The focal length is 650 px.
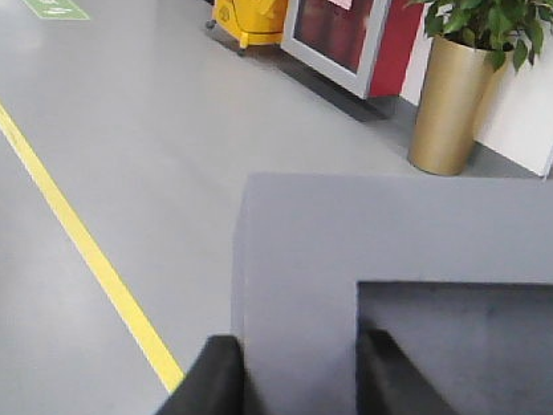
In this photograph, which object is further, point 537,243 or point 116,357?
point 116,357

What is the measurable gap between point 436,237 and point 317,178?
25 millimetres

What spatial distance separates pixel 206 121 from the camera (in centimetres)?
272.0

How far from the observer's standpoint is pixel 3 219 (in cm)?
188.5

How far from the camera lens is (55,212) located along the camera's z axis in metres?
1.962

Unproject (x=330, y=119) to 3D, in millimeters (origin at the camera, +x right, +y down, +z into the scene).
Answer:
(249, -397, 2973)

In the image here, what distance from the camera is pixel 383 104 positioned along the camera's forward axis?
315.0 centimetres

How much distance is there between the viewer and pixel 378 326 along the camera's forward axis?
5.07 inches

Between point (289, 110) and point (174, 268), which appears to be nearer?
point (174, 268)

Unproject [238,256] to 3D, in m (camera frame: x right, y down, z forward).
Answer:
(-0.008, 0.010, 0.134)

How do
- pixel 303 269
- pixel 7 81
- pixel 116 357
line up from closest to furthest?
pixel 303 269
pixel 116 357
pixel 7 81

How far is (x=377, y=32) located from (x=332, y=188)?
2.868 m

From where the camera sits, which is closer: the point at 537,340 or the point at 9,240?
the point at 537,340

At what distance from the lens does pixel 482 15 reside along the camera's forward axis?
2.299 meters

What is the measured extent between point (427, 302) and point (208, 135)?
2514 mm

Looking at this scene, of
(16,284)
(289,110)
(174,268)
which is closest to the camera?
(16,284)

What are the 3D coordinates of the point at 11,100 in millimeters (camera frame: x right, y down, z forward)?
(-1011, -410, 2560)

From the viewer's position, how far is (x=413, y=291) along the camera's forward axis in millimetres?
130

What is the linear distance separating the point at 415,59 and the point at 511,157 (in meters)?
0.678

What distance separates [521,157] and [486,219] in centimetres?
263.6

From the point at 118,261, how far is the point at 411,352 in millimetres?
1742

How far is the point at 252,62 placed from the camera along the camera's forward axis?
347.9 cm

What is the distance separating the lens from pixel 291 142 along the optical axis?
8.842ft
